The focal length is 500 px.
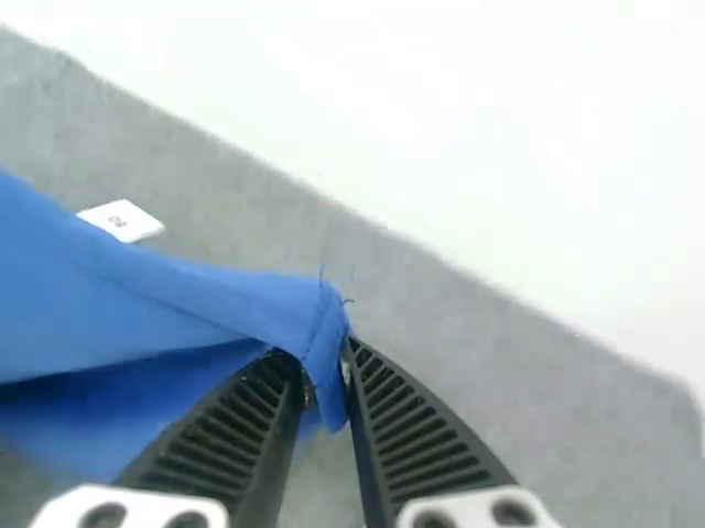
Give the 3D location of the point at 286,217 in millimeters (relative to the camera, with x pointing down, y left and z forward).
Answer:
(-49, 79, 514)

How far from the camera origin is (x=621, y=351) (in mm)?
594

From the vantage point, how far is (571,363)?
56.0 centimetres

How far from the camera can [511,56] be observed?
0.430 m

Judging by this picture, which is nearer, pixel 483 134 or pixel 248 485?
pixel 248 485

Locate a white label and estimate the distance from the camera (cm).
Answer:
(119,222), 43.6 cm

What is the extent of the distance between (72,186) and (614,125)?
0.486 metres

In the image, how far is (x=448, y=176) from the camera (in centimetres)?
51.0

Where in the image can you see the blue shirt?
[132,318]

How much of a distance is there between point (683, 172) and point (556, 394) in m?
0.251

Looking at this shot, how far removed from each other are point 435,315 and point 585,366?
0.629 feet

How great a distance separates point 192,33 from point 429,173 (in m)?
0.266

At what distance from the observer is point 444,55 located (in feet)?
1.439

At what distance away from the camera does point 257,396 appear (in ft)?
0.345

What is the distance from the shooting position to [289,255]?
0.488 metres

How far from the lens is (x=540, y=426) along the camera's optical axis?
49.5cm

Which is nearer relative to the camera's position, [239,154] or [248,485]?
[248,485]

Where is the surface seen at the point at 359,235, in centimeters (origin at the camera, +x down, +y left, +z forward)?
(-3.1, 0.4, 54.0)

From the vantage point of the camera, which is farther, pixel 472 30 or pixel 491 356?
pixel 491 356
